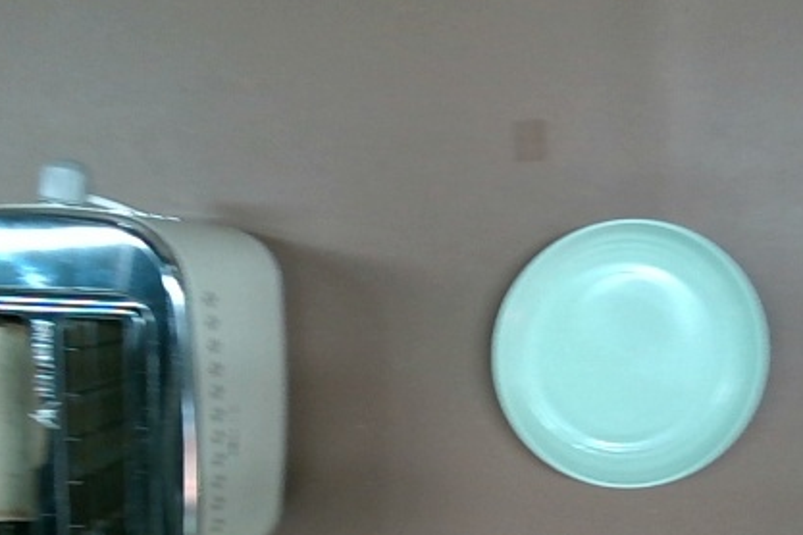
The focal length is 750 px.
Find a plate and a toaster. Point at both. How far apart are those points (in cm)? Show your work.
Plate: pixel (630, 337), depth ≈ 56.1 cm
Toaster: pixel (147, 310), depth ≈ 38.4 cm
Offset across the image ≈ 27.9 cm
Depth offset = 56.1 - 38.4 = 17.7 cm
Total distance = sqrt(offset across the image^2 + depth offset^2) = sqrt(27.9^2 + 17.7^2) = 33.0 cm
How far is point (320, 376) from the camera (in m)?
0.572
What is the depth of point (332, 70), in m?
0.545
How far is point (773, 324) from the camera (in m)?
0.569
